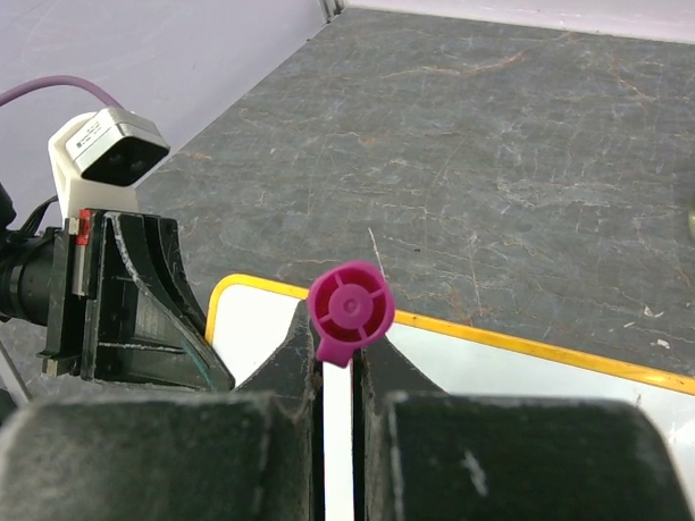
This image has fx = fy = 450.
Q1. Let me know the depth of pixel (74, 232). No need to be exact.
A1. Relative to the camera, pixel (74, 232) sits at a depth of 25 centimeters.

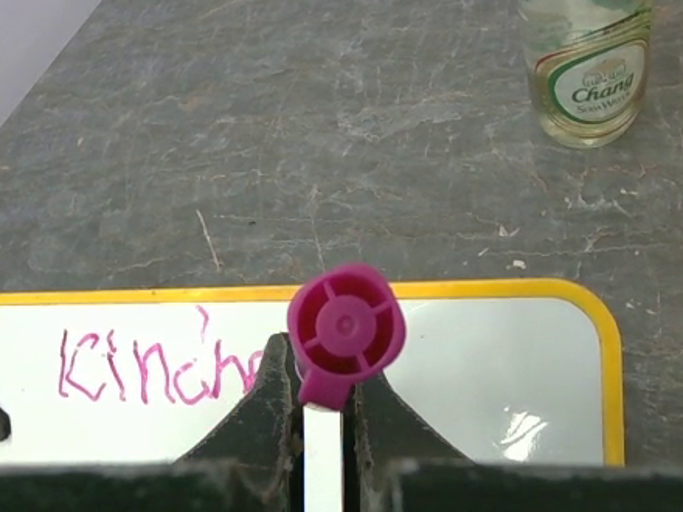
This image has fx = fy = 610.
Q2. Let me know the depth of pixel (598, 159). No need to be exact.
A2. Relative to the camera, pixel (598, 159) sits at a depth of 38 centimeters.

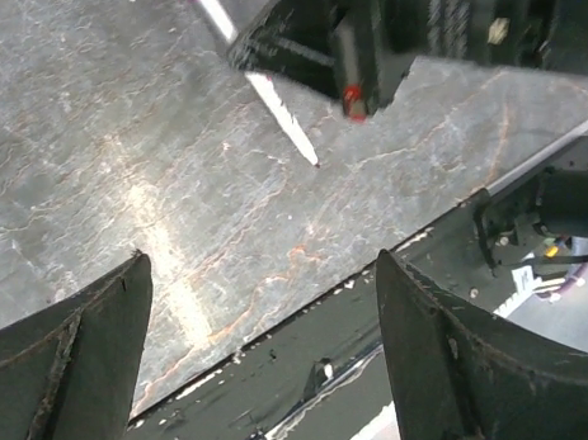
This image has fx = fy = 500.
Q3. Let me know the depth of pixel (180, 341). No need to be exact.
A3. Relative to the camera, pixel (180, 341) sits at a depth of 30 centimeters.

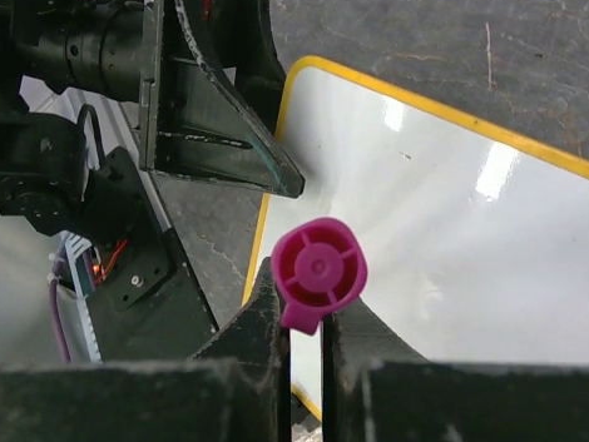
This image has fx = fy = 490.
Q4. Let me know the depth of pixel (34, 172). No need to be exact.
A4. Relative to the camera, pixel (34, 172) sits at a depth of 39 centimeters.

